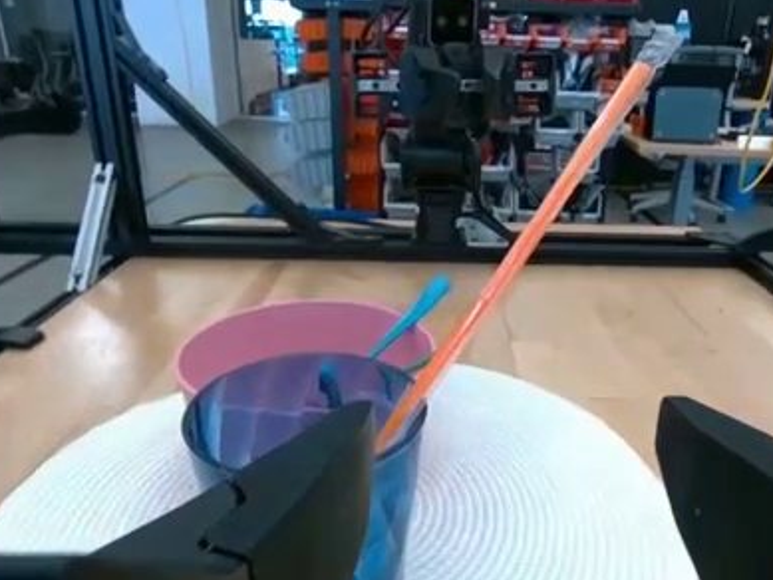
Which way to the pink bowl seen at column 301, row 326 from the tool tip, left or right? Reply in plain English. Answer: Should be left.
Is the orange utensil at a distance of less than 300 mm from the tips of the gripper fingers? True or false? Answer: true
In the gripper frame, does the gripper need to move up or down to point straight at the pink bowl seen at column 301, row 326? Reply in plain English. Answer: Go down.
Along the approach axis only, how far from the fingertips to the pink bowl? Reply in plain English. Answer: 310 mm along the approach axis.
